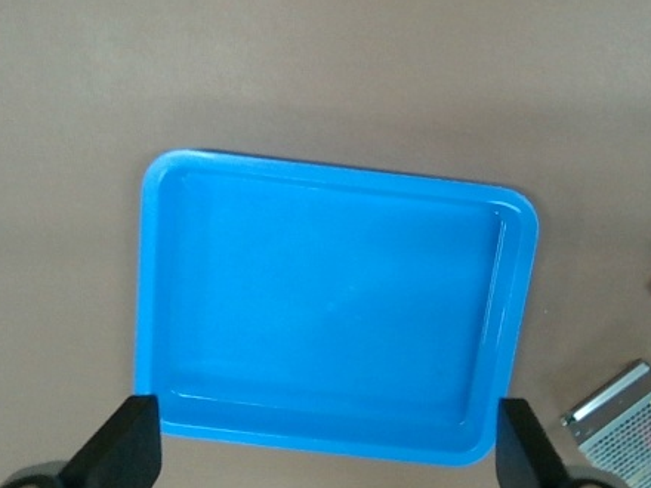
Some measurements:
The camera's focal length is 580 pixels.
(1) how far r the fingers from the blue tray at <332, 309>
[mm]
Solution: 365
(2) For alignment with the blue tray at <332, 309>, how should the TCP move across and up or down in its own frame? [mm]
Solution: left 20, down 58
